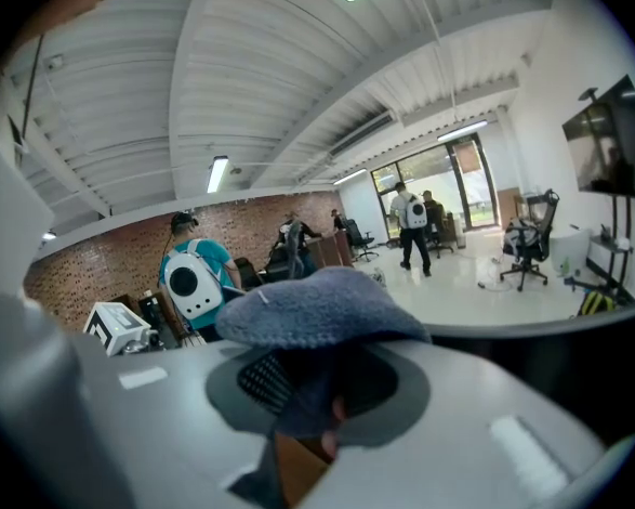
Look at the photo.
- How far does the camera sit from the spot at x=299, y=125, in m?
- 2.09 m
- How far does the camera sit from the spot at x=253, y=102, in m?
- 1.43 m
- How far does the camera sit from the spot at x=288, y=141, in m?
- 2.36 m
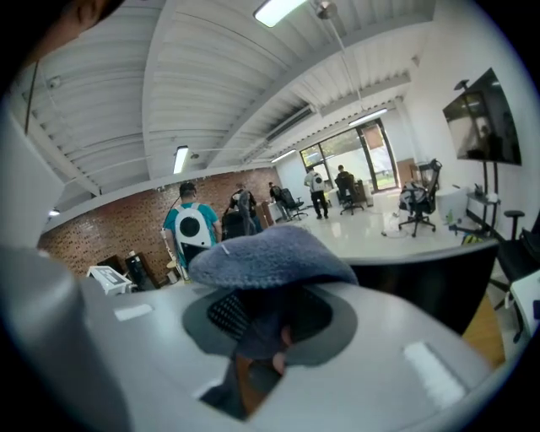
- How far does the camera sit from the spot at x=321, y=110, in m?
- 2.66 m
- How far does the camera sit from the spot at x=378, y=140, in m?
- 3.29 m
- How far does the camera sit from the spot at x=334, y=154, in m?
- 4.57 m
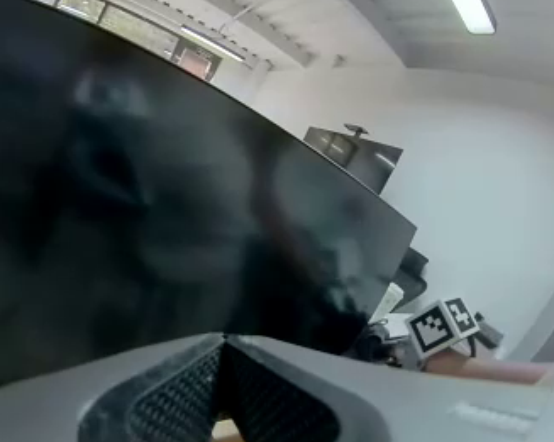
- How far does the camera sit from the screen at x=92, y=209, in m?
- 0.13 m
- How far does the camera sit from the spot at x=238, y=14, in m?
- 2.77 m
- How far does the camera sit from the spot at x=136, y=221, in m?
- 0.15 m
